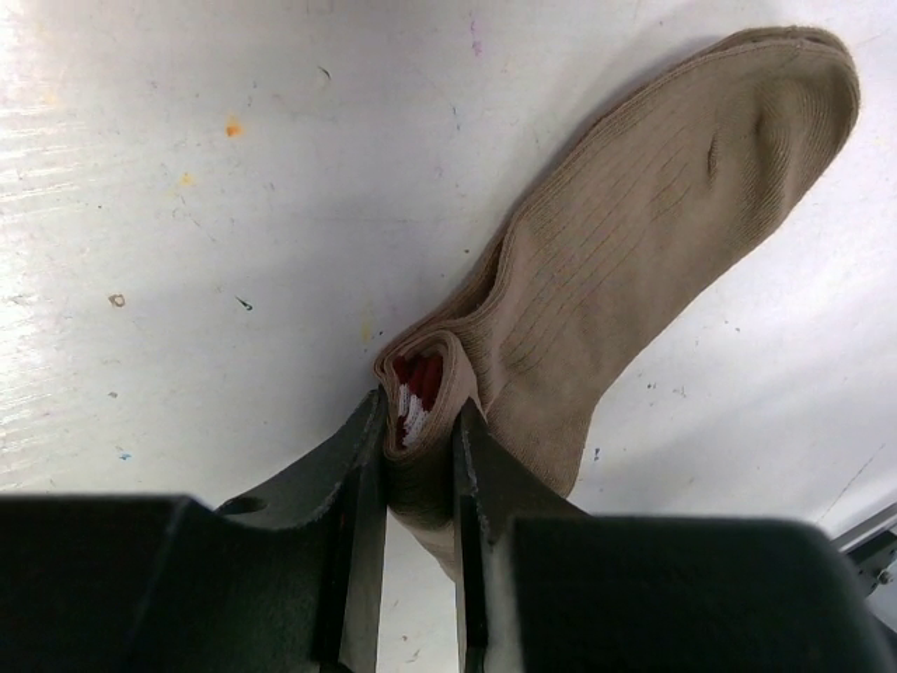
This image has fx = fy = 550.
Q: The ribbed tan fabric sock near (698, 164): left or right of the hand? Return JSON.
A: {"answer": "right"}
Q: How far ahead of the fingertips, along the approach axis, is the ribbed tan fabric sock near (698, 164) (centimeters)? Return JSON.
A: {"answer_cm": 7.0}
